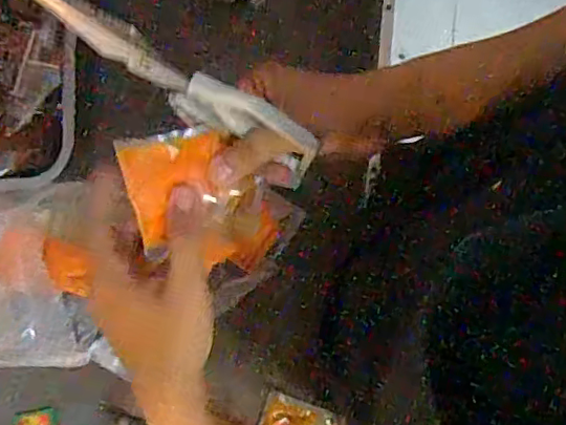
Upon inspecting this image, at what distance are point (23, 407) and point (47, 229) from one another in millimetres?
177

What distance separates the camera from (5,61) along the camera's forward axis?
0.626 m

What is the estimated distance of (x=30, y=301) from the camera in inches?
22.73

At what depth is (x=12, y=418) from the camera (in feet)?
1.996

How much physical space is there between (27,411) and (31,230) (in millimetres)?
178

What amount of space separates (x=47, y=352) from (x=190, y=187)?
0.310 meters

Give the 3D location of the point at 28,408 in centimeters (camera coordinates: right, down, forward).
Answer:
(-25.1, 19.3, 61.0)

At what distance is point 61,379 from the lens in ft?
2.058

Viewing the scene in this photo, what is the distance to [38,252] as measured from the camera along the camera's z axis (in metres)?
0.589

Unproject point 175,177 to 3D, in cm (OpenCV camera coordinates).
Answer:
(-6.8, -2.2, 38.3)

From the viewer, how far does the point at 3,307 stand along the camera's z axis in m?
0.571

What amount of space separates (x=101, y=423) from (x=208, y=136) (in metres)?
0.372

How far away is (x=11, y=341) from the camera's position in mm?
583

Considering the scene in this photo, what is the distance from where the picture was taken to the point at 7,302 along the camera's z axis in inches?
22.54

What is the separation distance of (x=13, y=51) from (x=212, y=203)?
0.370m

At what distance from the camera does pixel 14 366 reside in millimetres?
614

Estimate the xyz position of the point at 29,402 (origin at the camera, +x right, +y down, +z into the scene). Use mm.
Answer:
(-252, 188, 613)
